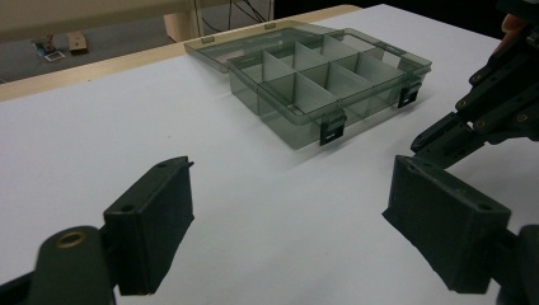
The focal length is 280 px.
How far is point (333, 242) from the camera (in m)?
0.194
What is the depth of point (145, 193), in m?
0.073
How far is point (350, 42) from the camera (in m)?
0.383
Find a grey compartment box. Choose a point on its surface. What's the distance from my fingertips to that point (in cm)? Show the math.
Where the fingertips would meet: at (294, 168), depth ~ 11.2 cm
Grey compartment box: at (290, 85), depth ~ 28.8 cm
Forward = object depth - fingertip depth = 28.8 - 11.2 = 17.6 cm
Right of the fingertips ~ 1.3 cm
Down from the fingertips ~ -7.6 cm
Distance = sqrt(forward**2 + right**2 + down**2) = sqrt(17.6**2 + 1.3**2 + (-7.6)**2) = 19.2 cm
